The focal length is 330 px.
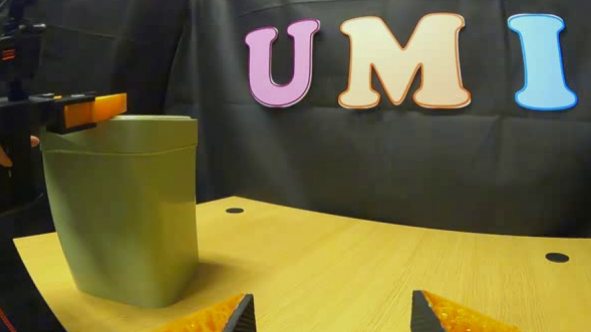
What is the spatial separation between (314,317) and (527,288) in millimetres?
365

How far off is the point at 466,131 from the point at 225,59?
0.83 meters

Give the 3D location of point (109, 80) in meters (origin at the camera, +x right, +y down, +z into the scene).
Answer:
(-0.623, -0.324, 0.938)

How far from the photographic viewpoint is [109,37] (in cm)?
88.6

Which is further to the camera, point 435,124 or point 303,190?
point 303,190

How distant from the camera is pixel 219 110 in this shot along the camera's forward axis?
1.15 metres

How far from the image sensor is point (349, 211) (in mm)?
916

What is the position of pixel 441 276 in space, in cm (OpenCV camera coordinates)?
(25.7, 22.1, 51.2)

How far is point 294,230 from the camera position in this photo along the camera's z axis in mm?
797

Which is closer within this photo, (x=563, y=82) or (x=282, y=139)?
(x=563, y=82)

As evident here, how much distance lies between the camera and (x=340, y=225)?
833 millimetres

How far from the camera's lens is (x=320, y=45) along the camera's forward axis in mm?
894

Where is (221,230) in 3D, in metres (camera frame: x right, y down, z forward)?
(-0.185, 0.177, 0.787)

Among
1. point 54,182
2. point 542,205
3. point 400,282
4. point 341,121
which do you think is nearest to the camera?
point 54,182

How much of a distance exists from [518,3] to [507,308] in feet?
2.54

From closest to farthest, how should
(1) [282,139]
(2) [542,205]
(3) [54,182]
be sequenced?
(3) [54,182] < (2) [542,205] < (1) [282,139]

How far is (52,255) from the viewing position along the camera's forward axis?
0.51 metres

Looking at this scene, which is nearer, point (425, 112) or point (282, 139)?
point (425, 112)

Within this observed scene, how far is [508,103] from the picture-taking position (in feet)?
2.12

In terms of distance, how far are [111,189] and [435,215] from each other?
2.403 feet

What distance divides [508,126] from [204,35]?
1.08 metres

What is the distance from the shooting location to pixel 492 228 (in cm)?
70.4

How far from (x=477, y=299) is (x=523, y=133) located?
468 millimetres
